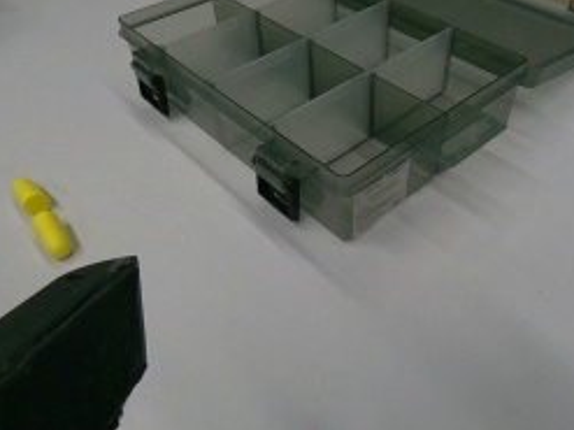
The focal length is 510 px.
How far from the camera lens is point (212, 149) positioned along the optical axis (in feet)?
0.94

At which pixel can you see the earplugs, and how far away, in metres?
(45, 219), 0.245 metres

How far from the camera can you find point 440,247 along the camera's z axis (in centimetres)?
22.2

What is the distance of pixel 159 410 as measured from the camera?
0.19 metres

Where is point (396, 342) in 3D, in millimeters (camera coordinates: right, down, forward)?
(43, 50, 193)

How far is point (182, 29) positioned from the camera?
0.34m

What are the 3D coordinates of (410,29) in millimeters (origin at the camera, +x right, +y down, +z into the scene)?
(74, -112, 301)

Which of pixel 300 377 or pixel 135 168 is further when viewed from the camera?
pixel 135 168

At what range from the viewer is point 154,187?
0.889 ft

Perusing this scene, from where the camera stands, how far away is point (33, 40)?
0.40 meters

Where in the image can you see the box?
[324,84]

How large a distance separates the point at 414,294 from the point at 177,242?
4.40 inches

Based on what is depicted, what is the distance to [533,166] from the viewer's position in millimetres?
251

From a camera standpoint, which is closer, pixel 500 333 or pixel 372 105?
pixel 500 333

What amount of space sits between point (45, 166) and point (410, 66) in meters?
0.21

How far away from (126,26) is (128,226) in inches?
4.87

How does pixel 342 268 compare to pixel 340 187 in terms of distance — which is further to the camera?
pixel 342 268

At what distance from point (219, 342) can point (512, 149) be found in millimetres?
180

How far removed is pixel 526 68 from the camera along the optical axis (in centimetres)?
24.6
